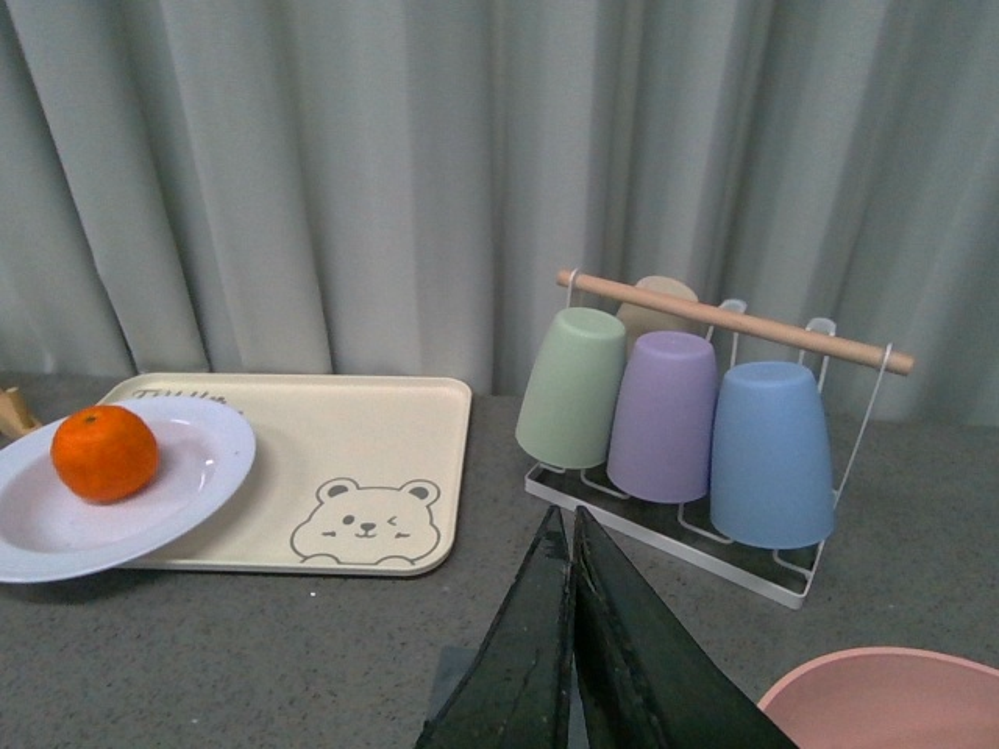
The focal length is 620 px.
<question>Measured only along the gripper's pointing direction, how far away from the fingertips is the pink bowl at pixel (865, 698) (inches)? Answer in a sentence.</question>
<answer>The pink bowl lies ahead of the gripper tips, along the gripper axis, by 3.7 inches.</answer>
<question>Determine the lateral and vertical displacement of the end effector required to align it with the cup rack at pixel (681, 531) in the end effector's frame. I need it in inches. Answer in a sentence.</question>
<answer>The planar move that aligns the end effector with the cup rack is 5.1 inches to the right and 10.5 inches down.</answer>
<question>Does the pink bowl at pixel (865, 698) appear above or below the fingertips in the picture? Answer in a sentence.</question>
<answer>The pink bowl at pixel (865, 698) appears below the fingertips in the picture.</answer>
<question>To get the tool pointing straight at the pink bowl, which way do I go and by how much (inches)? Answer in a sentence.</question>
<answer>The horizontal and vertical correction to target the pink bowl is 6.2 inches to the right and 7.7 inches down.</answer>
